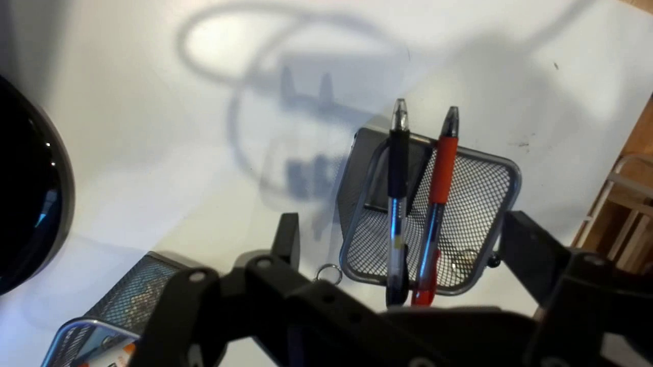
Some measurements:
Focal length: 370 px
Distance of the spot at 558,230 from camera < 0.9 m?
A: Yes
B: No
A
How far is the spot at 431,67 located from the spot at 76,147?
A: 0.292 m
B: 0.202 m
A
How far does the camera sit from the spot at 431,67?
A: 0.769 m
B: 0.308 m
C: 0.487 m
B
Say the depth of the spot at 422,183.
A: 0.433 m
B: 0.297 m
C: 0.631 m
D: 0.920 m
B
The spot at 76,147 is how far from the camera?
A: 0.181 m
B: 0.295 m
B
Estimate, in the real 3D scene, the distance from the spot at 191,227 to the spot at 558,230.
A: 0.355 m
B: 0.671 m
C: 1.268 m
A
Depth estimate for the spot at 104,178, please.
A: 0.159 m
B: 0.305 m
B
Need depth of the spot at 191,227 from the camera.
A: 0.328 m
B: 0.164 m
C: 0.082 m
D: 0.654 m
A
